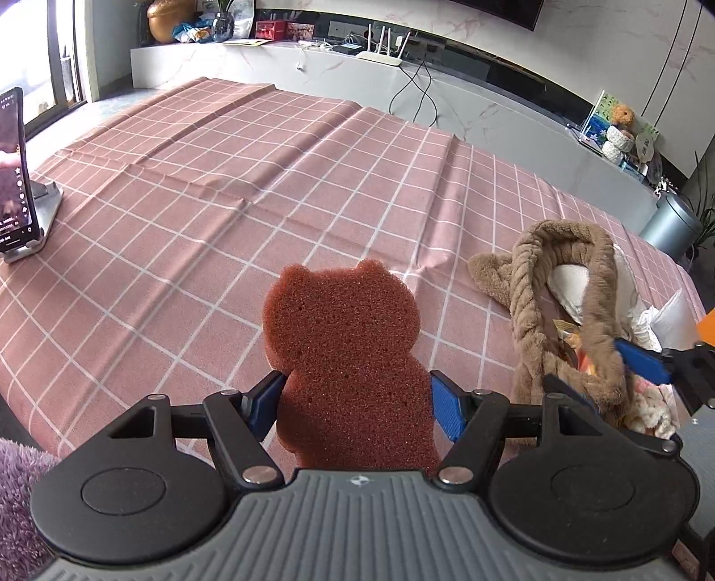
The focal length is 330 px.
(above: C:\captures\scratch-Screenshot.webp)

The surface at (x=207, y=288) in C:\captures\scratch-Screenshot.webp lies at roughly 22.6 centimeters from the camera.
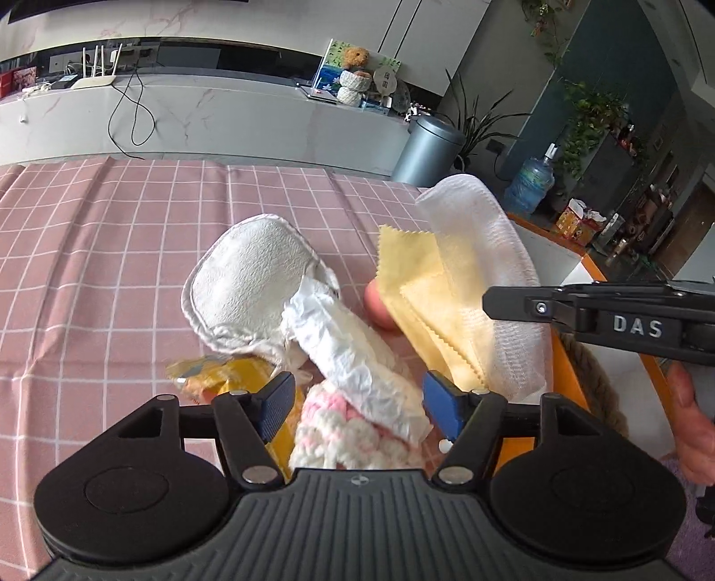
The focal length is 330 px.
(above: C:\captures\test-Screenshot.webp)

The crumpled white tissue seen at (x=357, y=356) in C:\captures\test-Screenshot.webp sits 16.2 centimeters from the camera.
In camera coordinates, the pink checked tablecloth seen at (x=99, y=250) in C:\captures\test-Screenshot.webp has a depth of 24.1 centimeters.
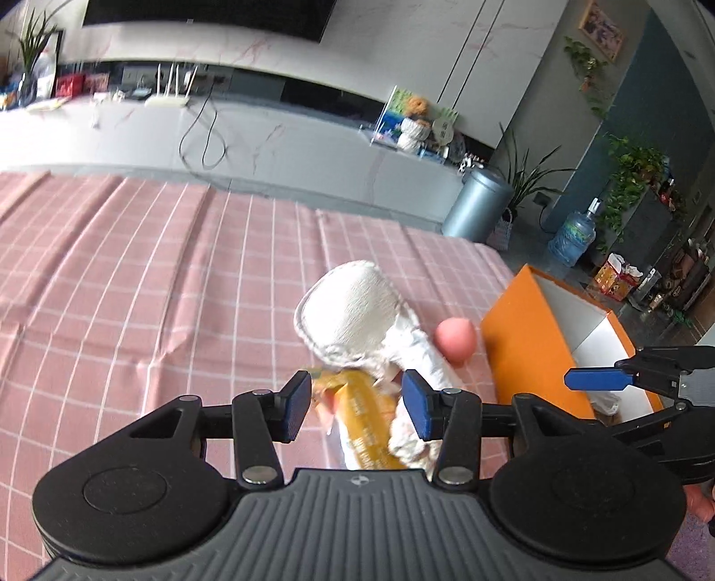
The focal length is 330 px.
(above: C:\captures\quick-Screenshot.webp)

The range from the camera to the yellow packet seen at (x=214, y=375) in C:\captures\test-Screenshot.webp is 18.1 centimeters.
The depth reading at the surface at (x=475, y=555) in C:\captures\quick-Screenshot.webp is 3.8 centimeters.
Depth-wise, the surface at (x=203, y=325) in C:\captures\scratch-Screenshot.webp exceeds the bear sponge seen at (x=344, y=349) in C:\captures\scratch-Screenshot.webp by 7.2 centimeters.
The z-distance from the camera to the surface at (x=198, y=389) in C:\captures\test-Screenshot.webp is 17.6 centimeters.
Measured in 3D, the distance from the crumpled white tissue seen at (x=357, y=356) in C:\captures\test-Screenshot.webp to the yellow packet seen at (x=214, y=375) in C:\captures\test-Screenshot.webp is 8.9 centimeters.
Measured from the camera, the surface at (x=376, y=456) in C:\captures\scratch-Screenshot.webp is 12.0 centimeters away.
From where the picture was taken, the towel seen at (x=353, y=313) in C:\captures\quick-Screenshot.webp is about 33.0 centimeters away.
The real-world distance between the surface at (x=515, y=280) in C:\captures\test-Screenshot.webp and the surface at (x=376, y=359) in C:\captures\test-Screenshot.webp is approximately 8.7 centimeters.
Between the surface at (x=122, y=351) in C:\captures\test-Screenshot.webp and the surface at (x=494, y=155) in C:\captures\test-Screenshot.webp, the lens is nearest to the surface at (x=122, y=351) in C:\captures\test-Screenshot.webp.
